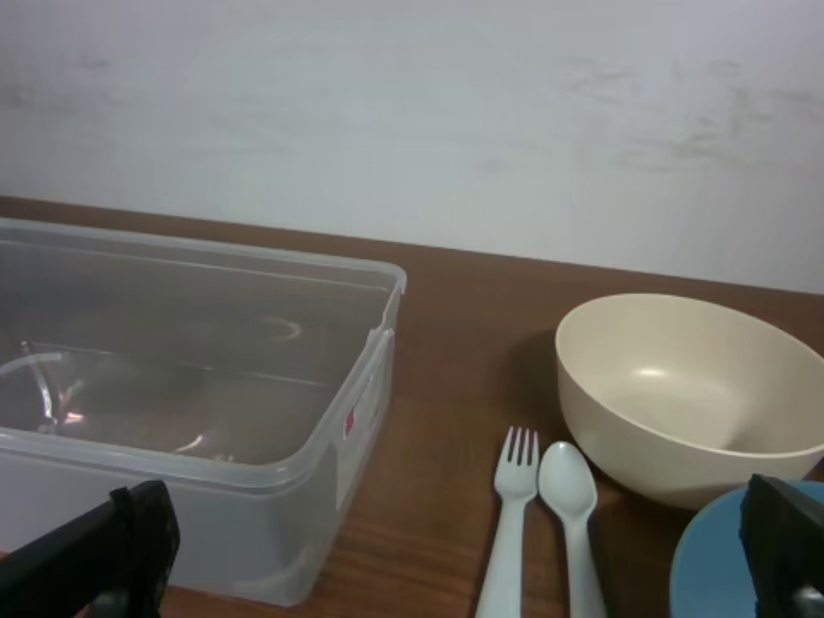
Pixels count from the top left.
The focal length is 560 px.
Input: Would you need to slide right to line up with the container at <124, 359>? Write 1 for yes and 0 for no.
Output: 0
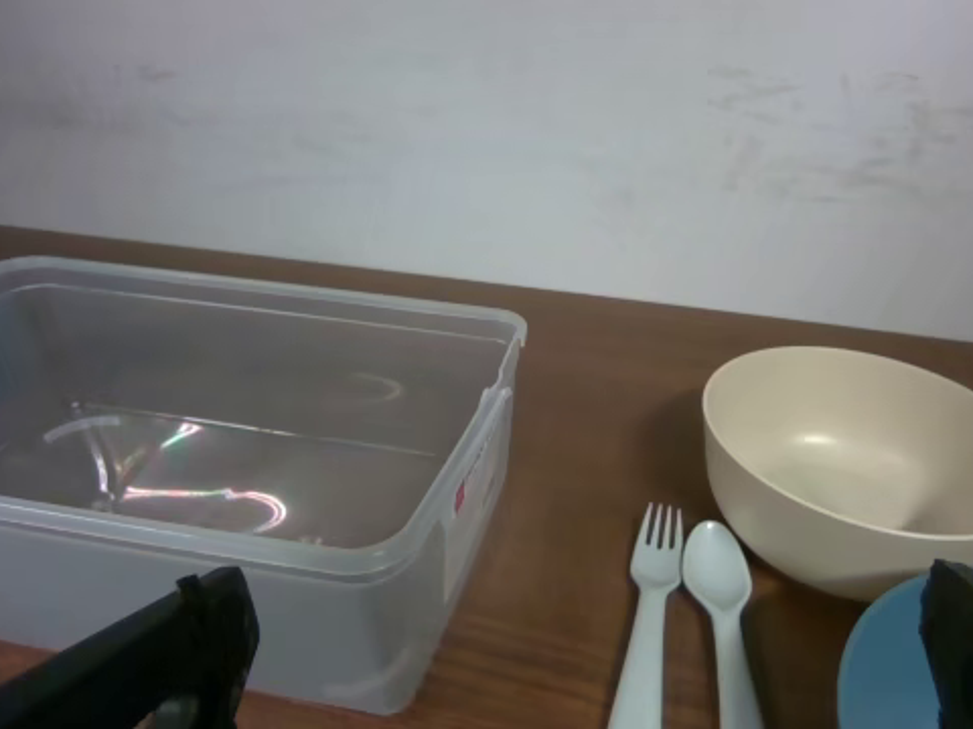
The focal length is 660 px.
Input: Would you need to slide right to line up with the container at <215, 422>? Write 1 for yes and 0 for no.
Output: 0
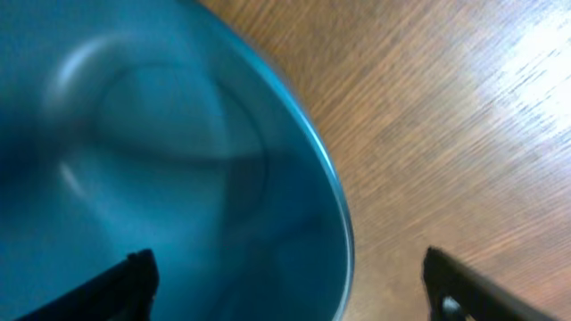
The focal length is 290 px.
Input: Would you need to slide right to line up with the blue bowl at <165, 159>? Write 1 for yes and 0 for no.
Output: 0
